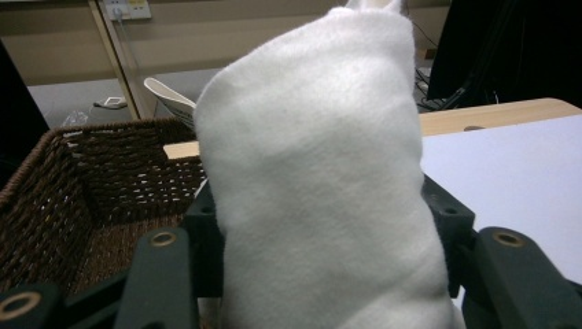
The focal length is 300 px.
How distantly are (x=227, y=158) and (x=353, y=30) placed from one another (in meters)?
0.038

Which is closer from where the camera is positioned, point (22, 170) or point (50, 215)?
point (22, 170)

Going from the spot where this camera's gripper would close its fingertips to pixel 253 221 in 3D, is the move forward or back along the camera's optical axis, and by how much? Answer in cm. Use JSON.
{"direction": "back", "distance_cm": 5.0}

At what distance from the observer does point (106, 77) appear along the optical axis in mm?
1512

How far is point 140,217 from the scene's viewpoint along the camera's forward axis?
1.103ft

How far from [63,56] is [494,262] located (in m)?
1.828

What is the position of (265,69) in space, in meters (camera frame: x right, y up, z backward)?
(-0.005, 0.020, -0.062)

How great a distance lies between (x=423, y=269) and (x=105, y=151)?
31.2cm

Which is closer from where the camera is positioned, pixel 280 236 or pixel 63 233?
pixel 280 236

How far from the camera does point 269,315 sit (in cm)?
6.4

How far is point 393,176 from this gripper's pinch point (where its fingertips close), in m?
0.053

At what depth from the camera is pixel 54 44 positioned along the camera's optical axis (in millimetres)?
1363

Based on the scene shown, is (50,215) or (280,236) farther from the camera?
(50,215)

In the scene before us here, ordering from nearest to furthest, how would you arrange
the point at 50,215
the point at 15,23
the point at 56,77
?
the point at 50,215 < the point at 15,23 < the point at 56,77

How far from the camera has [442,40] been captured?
57.57 inches

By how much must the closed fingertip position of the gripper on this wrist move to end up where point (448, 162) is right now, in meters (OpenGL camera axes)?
(0.214, 0.011, -0.308)

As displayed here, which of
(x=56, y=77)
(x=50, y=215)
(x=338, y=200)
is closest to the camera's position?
(x=338, y=200)

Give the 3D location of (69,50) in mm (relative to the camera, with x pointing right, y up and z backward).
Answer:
(-1042, 542, -1389)

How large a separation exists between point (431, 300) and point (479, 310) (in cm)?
1.5

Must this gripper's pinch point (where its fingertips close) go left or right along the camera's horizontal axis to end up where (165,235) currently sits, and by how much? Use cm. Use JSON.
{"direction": "left", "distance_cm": 4.0}

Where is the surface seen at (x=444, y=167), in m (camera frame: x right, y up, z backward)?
(0.213, -0.004, -0.413)

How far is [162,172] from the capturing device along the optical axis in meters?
0.322

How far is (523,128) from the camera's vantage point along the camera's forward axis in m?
0.491

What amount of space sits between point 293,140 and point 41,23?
177.4cm

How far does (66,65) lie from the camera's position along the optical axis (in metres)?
1.428

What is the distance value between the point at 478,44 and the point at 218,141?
64.56 inches

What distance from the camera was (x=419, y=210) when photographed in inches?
2.52
